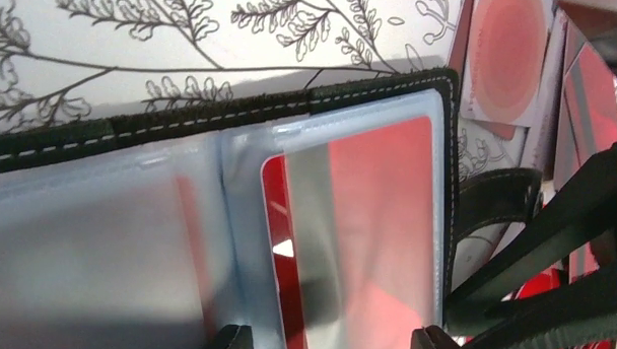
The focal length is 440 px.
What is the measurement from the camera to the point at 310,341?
0.344 ft

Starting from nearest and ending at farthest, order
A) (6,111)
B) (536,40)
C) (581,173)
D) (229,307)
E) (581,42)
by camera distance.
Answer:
(6,111), (229,307), (581,173), (536,40), (581,42)

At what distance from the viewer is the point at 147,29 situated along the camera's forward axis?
0.081m

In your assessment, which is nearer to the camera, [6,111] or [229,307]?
[6,111]

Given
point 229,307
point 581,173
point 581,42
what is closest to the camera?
point 229,307

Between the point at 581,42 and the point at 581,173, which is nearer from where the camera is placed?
the point at 581,173

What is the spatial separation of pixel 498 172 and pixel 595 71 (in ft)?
0.319

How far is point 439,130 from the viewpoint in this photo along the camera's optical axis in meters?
0.127

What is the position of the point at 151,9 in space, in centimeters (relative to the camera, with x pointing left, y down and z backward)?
(2.8, -2.9, -8.1)

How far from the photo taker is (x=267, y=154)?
0.299ft

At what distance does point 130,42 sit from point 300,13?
0.128 feet

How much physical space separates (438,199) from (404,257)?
0.021m

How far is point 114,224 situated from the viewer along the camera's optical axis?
3.08 inches

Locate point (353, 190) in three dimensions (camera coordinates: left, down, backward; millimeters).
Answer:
(-11, 4, -107)

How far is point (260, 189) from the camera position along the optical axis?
92mm

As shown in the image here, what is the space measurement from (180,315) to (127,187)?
28 mm

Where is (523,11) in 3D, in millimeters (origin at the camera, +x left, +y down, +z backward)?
(-79, -60, -160)

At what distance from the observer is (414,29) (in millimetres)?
126

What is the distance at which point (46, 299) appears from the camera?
73mm

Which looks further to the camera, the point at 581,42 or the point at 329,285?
the point at 581,42

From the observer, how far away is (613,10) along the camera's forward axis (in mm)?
94

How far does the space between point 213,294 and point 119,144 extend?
0.117 ft
